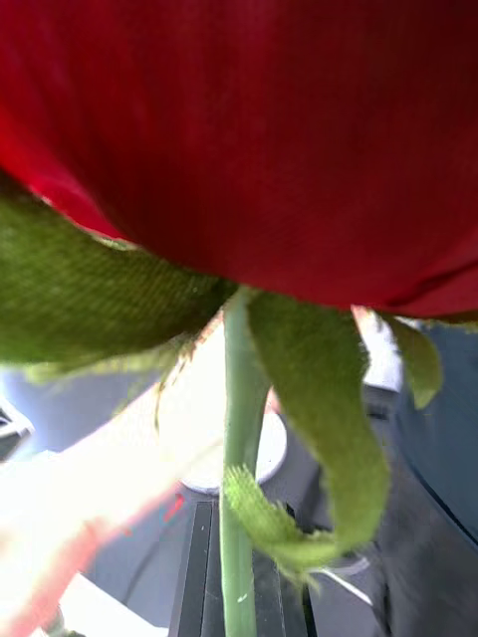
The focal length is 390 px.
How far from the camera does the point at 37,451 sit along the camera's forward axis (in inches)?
73.51

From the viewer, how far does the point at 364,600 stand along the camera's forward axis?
116.6 cm

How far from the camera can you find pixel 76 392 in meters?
2.268

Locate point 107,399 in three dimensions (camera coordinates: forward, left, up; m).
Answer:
(2.183, 0.709, -0.446)

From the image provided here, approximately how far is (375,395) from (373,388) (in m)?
0.060

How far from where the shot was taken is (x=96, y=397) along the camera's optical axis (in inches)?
87.00

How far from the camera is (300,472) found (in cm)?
160.3

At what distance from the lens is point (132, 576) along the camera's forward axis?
1316 millimetres

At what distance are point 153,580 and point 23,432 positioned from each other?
2.162 ft

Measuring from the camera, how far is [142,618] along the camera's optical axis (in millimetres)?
1200

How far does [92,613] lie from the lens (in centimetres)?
52.1

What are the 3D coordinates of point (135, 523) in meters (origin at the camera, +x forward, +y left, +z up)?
(1.492, 0.376, -0.780)

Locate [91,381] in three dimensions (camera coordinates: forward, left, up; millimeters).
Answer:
(2363, 864, -374)

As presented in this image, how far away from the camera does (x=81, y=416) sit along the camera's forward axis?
206.7 centimetres
